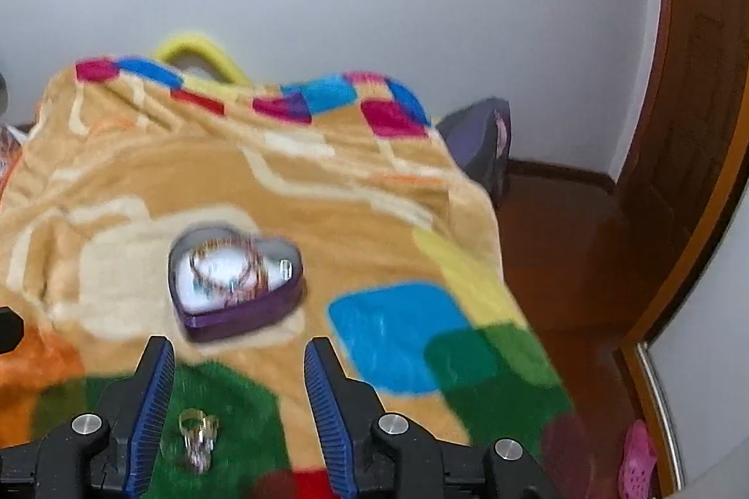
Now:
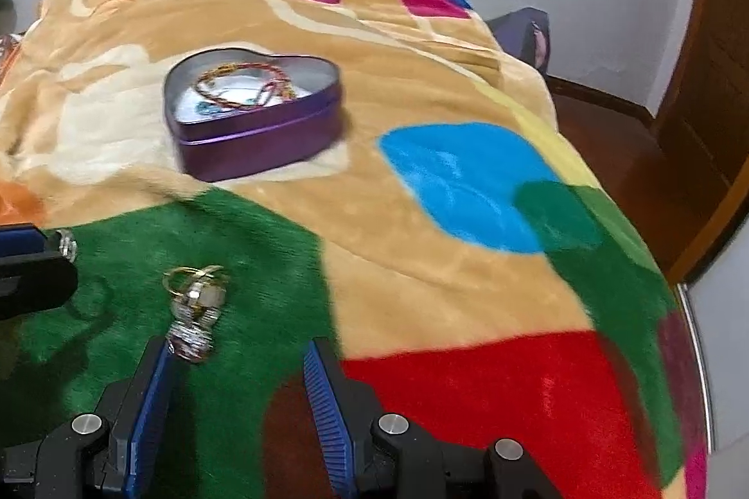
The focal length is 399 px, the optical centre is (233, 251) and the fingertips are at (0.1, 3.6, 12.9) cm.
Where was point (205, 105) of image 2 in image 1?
[199, 280]
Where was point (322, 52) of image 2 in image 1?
[290, 219]
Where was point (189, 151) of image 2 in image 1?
[189, 319]
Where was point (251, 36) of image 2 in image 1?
[234, 202]
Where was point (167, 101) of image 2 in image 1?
[170, 272]
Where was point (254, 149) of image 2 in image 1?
[236, 318]
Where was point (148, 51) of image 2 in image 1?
[149, 207]
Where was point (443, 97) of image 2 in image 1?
[383, 262]
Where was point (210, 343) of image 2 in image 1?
[209, 463]
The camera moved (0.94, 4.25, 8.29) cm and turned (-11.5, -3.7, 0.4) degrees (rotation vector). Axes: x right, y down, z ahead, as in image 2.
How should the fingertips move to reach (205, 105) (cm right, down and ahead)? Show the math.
Same point in image 1: (199, 280)
Lens distortion: too large to triangulate
Depth by eye ≈ 20.5 cm
Right of the camera ≈ -1.6 cm
Down from the camera ≈ -7.9 cm
Offset = (right, down, depth) − fingertips = (-1.6, -7.9, 20.5) − (0.1, 3.6, 12.9) = (-1.7, -11.5, 7.6) cm
Would the fingertips close on that exact spot? no
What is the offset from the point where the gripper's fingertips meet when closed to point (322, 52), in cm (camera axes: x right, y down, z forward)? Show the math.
Same point in image 1: (290, 219)
Lens distortion: too large to triangulate
Depth by eye ≈ 26.3 cm
Right of the camera ≈ 6.5 cm
Down from the camera ≈ -14.8 cm
Offset = (right, down, depth) − fingertips = (6.5, -14.8, 26.3) − (0.1, 3.6, 12.9) = (6.4, -18.4, 13.4) cm
Would the fingertips close on that exact spot? no
